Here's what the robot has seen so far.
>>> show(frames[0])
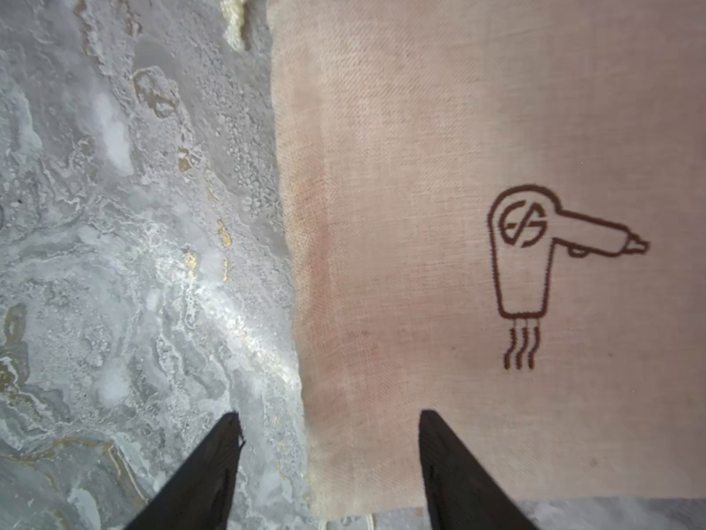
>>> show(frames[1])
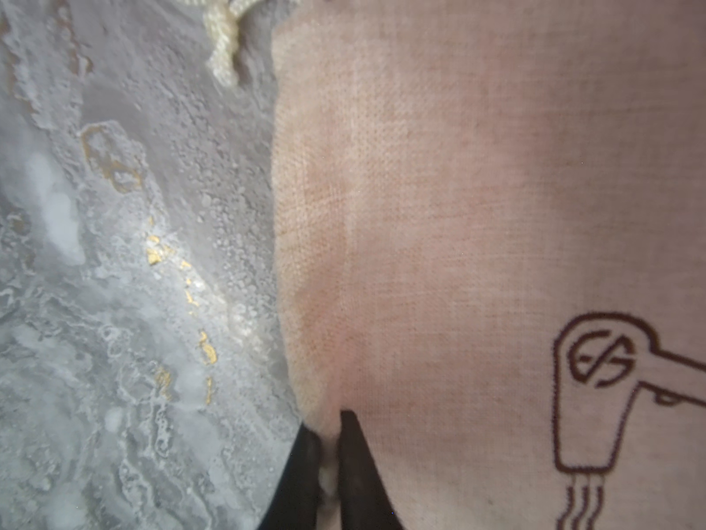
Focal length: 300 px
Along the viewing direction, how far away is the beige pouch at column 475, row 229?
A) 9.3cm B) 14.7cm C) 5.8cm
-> A
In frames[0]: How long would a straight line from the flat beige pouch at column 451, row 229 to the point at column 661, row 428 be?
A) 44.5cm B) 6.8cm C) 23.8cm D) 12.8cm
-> D
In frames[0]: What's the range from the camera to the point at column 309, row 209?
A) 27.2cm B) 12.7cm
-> B
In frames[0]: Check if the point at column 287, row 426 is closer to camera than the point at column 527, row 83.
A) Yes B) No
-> B
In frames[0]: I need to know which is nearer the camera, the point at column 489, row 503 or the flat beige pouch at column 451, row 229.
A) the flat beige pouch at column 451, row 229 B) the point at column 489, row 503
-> B
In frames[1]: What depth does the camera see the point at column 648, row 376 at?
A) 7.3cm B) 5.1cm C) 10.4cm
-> C
